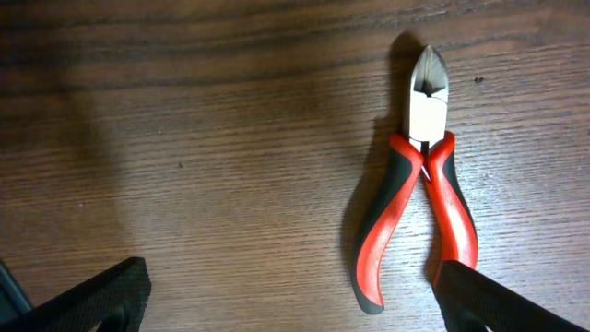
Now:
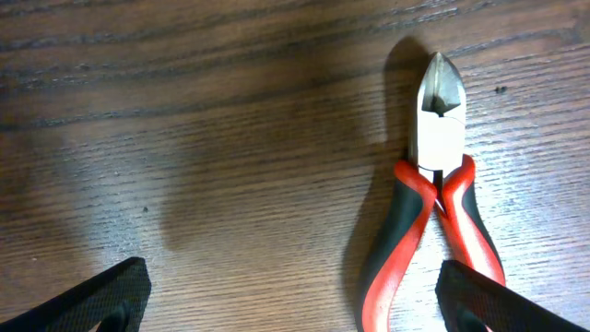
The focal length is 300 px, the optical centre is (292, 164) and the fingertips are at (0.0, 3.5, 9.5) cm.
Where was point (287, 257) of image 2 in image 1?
[296, 216]
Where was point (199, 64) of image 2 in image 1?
[238, 44]
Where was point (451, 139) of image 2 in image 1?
[436, 117]
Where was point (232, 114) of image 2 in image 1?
[261, 88]
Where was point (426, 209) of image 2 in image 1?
[414, 175]
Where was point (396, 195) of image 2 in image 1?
[390, 164]
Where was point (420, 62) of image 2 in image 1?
[415, 52]
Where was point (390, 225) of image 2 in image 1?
[384, 191]
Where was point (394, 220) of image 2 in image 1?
[387, 186]
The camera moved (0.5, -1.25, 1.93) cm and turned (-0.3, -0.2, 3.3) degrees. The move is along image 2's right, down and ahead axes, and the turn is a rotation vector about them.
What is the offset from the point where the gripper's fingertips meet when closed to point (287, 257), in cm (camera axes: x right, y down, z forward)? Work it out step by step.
In image 1: (296, 216)
Lens distortion: small
With the camera's turn undone = (296, 216) rotated by (0.3, 0.2, -3.3) degrees = (300, 214)
Parallax in y = 214 - 257 = -43 px
Pixels from centre = 214 - 164 = 50 px
Depth = (focal length * move down - pixels from centre * move ahead) / parallax = (300 * (-1.25) - 50 * 1.93) / (-43) = (-375 - 96.5) / (-43) = -471.5 / (-43) = 11.0 cm
Right of the camera = (x - centre x) * depth / focal length = (287 - 292) * 11.0 / 300 = -0.2 cm
Down from the camera = (y - centre y) * depth / focal length = (257 - 164) * 11.0 / 300 = 3.4 cm
Offset = (right, down, depth) - fingertips = (-0.2, 3.4, 11.0) - (0.0, 3.5, 9.5) = (-0.2, -0.1, 1.5) cm
Would the fingertips close on that exact spot? maybe
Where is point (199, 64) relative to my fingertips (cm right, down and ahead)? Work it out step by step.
In image 1: (238, 44)
Lens distortion: small
With the camera's turn undone = (238, 44) rotated by (0.3, 0.2, -3.3) degrees = (232, 46)
Parallax in x = 232 - 199 = 33 px
Pixels from centre = 232 - 292 = -60 px
Depth = (focal length * move right - pixels from centre * move ahead) / parallax = (300 * 0.5 - (-60) * 1.93) / 33 = (150 - (-115.8)) / 33 = 265.8 / 33 = 8.1 cm
Right of the camera = (x - centre x) * depth / focal length = (199 - 292) * 8.1 / 300 = -2.5 cm
Down from the camera = (y - centre y) * depth / focal length = (64 - 164) * 8.1 / 300 = -2.7 cm
Offset = (right, down, depth) - fingertips = (-2.5, -2.7, 8.1) - (0.0, 3.5, 9.5) = (-2.5, -6.2, -1.4) cm
Would the fingertips close on that exact spot? no
